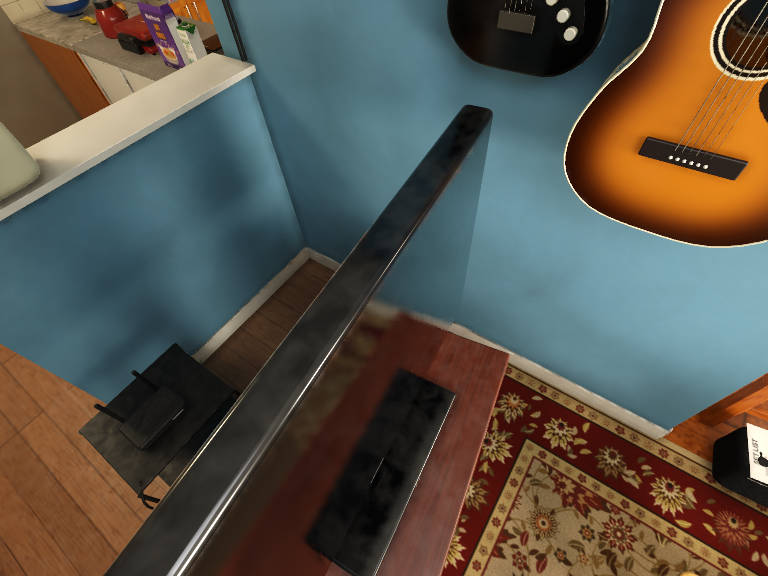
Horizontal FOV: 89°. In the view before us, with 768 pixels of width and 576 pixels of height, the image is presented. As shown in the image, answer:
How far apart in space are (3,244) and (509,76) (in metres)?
1.49

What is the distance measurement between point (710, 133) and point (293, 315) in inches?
74.97

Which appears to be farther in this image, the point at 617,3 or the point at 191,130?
the point at 191,130

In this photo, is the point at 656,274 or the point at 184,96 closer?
the point at 656,274

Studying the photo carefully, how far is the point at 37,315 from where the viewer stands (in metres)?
1.29

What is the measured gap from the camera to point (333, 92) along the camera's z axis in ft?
4.47

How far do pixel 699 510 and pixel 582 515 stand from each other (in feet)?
1.46

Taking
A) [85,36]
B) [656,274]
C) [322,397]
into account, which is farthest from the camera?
[85,36]

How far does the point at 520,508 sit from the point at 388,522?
0.91 metres

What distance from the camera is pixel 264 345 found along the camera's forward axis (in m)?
2.06

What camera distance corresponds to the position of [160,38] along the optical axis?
195.4cm

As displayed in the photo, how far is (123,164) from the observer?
4.290 feet

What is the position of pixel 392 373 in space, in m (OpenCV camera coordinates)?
(0.015, 0.154, 0.699)

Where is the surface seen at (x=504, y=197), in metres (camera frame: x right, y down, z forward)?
(0.390, -0.293, 1.254)

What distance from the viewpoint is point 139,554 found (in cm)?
31.5

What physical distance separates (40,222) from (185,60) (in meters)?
1.26

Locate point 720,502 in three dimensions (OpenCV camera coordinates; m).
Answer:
(1.310, 0.835, 1.508)

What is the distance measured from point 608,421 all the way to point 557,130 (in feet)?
4.40

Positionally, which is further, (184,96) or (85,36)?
(85,36)

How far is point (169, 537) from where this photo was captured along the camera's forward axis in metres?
0.32

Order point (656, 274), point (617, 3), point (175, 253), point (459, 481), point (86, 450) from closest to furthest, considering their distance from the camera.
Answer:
point (617, 3) < point (459, 481) < point (656, 274) < point (175, 253) < point (86, 450)

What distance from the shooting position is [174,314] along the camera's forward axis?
1.75 meters

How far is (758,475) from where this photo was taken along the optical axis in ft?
4.52
